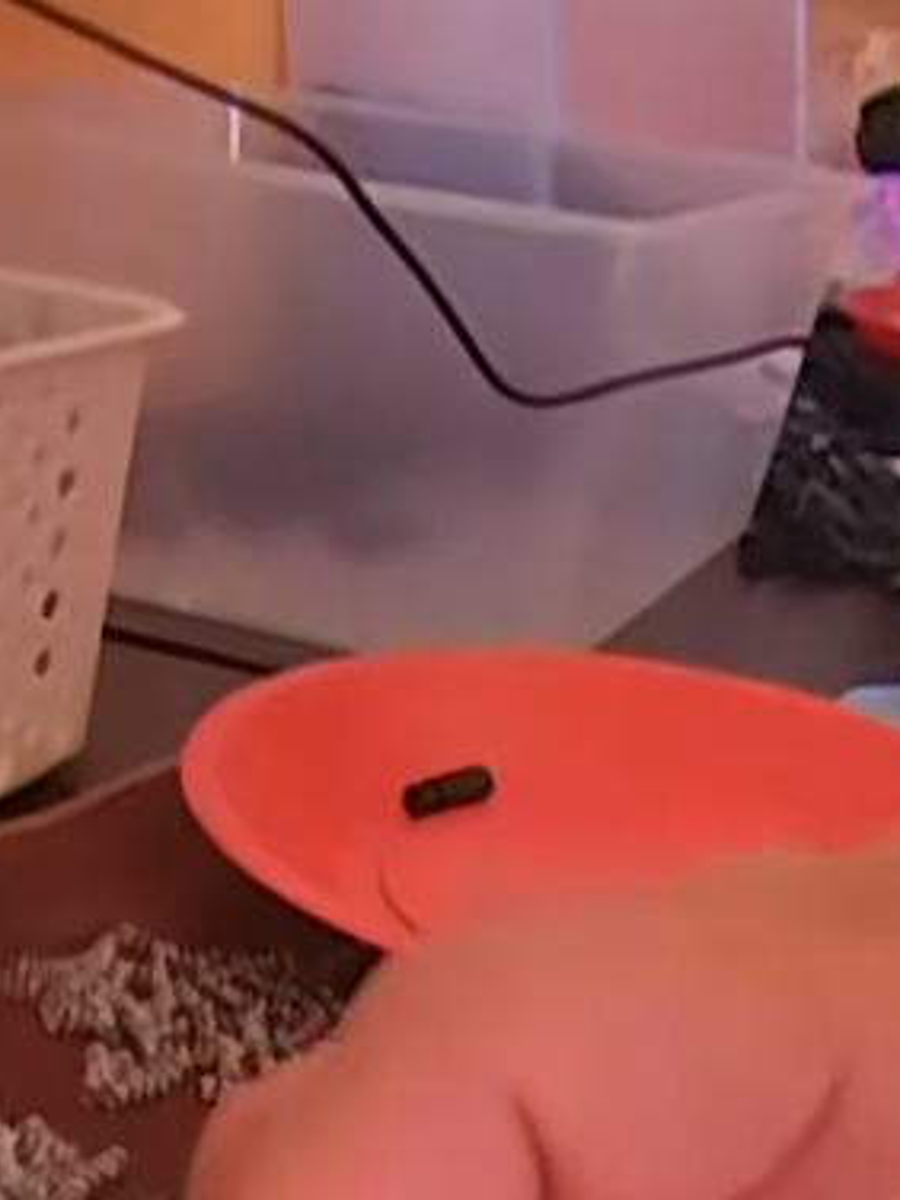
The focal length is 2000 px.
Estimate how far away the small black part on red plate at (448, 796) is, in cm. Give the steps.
Endpoints: (400, 803), (495, 778)
Real size ≈ 2.4 cm
Size in the image = √((495 - 400)² + (803 - 778)²) = 98 px
Distance = focal length × real size / size in the image = 2000 × 2.4 / 98 = 49.0 cm
